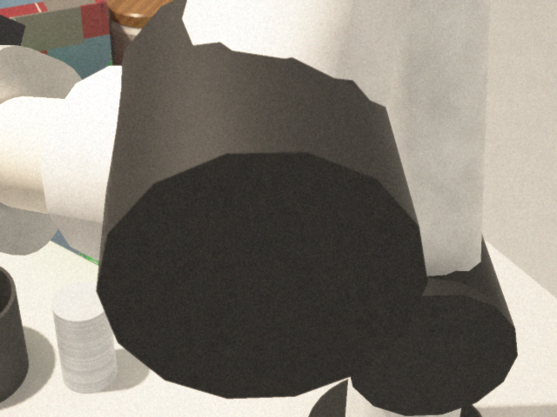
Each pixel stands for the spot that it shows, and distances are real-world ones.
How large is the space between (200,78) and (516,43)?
8.948 ft

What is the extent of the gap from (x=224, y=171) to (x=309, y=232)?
0.109 ft

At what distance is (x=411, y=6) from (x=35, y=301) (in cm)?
50.9

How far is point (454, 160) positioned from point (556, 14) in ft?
8.77

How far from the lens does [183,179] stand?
0.975 feet

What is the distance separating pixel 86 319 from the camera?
0.77 m

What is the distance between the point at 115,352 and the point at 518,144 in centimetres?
187.0

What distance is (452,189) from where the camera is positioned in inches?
22.46

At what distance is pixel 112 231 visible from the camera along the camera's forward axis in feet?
1.01

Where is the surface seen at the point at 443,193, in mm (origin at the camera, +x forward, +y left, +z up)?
(569, -88, 8)

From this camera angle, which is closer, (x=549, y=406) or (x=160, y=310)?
(x=160, y=310)

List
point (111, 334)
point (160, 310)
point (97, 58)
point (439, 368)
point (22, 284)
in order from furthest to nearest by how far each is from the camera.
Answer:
point (97, 58) → point (22, 284) → point (111, 334) → point (439, 368) → point (160, 310)

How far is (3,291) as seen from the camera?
0.82m

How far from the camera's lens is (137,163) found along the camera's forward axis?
1.041ft

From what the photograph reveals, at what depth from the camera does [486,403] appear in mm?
814

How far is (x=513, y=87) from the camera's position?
108.25 inches

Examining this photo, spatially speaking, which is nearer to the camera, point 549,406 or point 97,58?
point 549,406

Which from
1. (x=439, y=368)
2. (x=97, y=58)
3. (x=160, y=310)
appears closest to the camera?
(x=160, y=310)

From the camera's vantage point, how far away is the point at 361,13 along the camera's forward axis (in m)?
0.35

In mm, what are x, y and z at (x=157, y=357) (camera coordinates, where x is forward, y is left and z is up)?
(339, 38, -47)

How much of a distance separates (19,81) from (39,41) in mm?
521

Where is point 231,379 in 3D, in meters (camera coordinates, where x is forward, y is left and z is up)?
(0.347, 0.015, -0.056)

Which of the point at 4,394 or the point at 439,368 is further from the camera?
the point at 4,394
